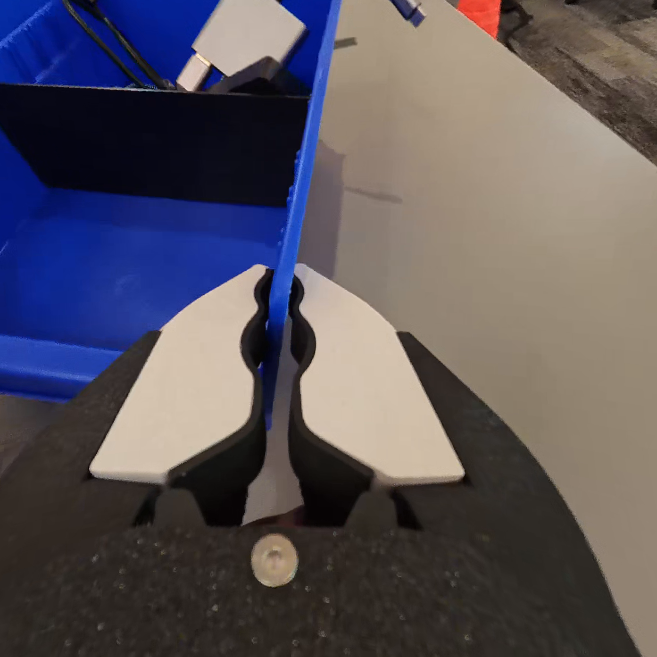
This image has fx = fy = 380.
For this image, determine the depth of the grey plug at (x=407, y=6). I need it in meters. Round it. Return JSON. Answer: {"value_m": 0.21}
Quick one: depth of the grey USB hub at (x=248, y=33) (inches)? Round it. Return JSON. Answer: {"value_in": 9}
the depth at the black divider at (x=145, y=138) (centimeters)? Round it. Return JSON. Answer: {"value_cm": 20}
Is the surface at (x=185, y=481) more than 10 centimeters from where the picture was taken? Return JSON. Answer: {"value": false}
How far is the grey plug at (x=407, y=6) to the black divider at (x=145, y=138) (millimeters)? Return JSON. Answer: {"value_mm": 168}
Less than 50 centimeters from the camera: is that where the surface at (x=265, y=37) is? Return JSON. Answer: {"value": true}
